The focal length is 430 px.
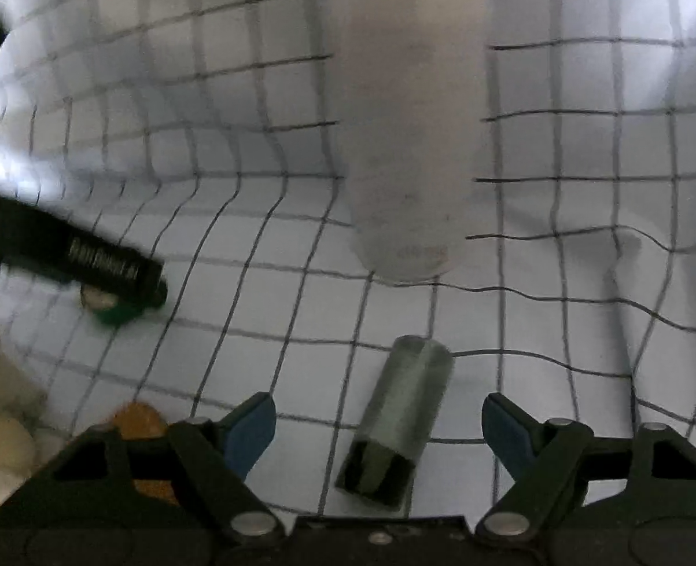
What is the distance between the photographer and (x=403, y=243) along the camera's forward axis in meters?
0.20

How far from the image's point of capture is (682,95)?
0.507 ft

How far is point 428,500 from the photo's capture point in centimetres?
15.1

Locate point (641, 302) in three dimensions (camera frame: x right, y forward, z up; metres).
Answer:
(0.128, 0.158, -0.008)

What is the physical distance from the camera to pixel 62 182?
0.944ft

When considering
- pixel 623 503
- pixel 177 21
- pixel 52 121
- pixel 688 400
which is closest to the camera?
pixel 623 503

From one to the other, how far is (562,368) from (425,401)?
2.53 inches

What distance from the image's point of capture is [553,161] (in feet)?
0.67

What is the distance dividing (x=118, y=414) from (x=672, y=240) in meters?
0.28

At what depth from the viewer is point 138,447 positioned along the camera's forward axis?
7.9cm

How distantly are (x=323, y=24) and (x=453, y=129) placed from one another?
99 millimetres

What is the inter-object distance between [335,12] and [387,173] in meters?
0.07

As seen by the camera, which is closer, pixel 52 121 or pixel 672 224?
pixel 672 224

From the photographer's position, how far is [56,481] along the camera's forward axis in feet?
0.19

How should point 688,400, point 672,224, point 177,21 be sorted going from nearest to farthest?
point 688,400, point 672,224, point 177,21

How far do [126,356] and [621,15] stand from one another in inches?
11.94

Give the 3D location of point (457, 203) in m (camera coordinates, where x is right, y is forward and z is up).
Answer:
(0.051, 0.197, 0.038)

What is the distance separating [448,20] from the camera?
0.12m

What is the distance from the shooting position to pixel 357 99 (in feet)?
0.48

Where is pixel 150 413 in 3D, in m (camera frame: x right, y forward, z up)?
(-0.095, 0.185, -0.061)

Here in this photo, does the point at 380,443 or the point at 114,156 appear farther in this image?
the point at 114,156

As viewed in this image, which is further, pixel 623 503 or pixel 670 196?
pixel 670 196

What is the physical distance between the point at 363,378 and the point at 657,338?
0.430ft
